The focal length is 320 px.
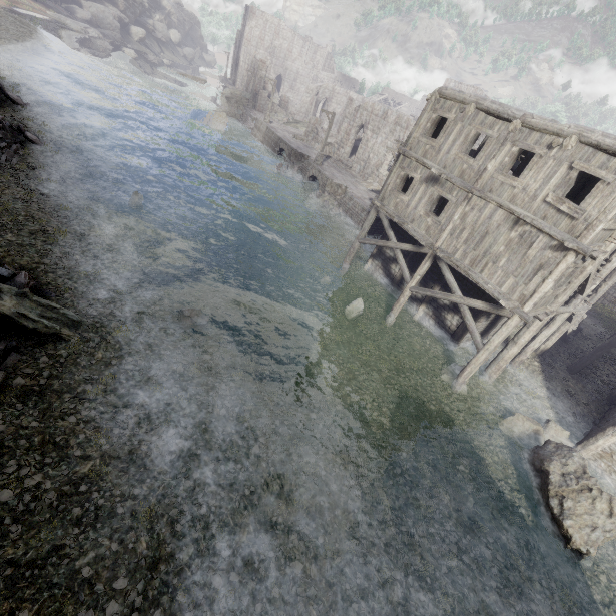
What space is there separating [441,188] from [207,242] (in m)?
12.4

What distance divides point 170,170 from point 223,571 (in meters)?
25.8

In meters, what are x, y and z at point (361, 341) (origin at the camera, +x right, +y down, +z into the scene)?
(2.56, 1.60, 15.51)

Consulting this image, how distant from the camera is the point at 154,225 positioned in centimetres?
1767

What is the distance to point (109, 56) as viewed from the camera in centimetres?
5033

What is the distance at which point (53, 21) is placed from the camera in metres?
52.1

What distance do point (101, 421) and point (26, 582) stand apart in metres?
3.31

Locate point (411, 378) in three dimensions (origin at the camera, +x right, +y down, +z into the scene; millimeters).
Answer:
(4618, 3143, 14410)

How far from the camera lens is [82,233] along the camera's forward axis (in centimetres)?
1414

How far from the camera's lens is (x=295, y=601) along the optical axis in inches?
275

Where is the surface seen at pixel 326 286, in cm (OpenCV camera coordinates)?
(103, -121, 1850)

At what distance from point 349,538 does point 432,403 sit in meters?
6.90

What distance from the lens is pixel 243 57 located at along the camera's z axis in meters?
60.8

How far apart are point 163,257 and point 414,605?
1566cm

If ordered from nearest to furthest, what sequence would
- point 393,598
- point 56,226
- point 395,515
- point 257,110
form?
1. point 393,598
2. point 395,515
3. point 56,226
4. point 257,110

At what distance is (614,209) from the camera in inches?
400

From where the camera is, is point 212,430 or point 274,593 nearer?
point 274,593

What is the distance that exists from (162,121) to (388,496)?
131 ft

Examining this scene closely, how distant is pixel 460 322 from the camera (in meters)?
16.6

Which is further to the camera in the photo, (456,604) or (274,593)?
(456,604)

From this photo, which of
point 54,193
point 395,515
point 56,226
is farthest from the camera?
point 54,193

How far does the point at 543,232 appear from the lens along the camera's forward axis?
11.7 m

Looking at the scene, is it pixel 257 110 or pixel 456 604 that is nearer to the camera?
pixel 456 604
